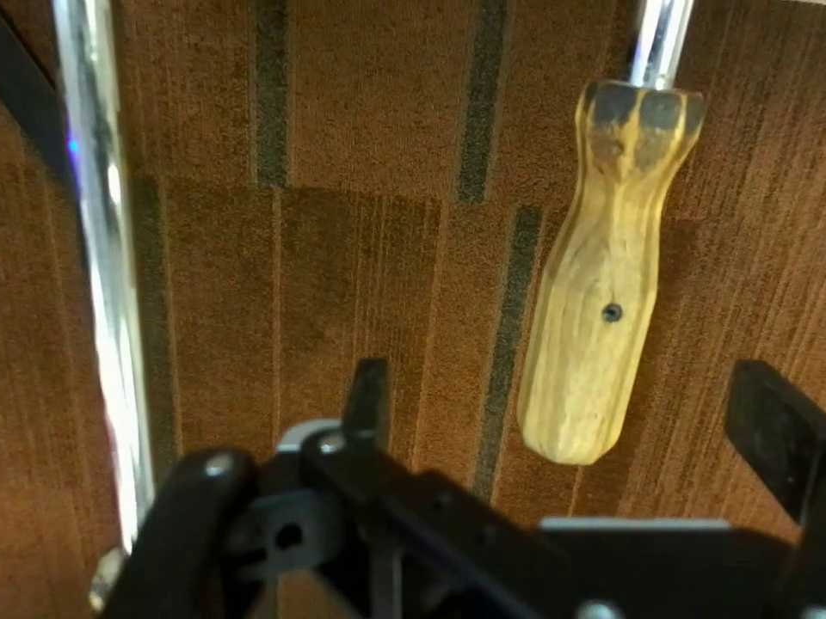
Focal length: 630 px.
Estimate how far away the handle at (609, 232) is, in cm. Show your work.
Physical size ≈ 10.9 cm
Opposite edges: (553, 460), (646, 89)
Size in pixels = sqrt((646 - 553)^2 + (460 - 89)^2) = 382 px
Depth = focal length * physical size / size in pixels = 630 * 10.9 / 382 = 18.0 cm
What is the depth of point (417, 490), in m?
0.094
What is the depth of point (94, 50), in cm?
15.3
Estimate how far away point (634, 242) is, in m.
0.179
